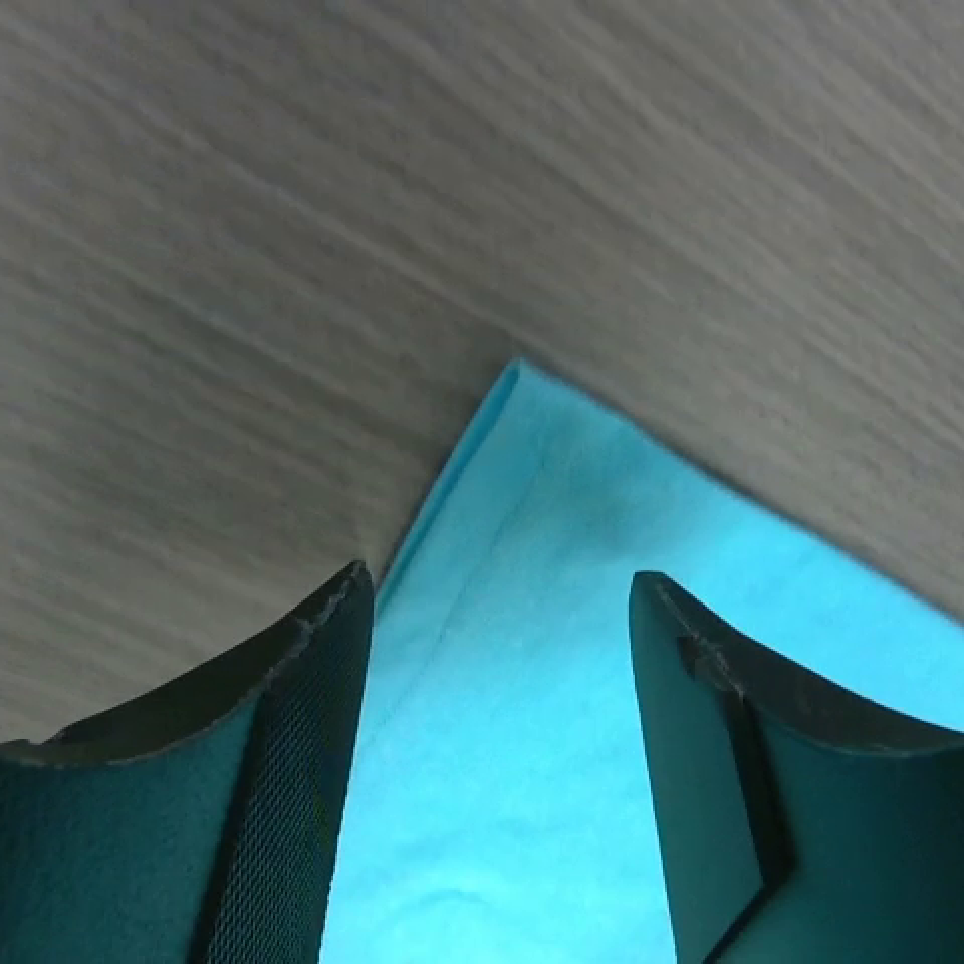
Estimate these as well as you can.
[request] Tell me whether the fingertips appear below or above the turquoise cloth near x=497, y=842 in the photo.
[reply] Above
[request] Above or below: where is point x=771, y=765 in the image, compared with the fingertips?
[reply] Below
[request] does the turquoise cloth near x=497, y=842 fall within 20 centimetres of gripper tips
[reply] Yes
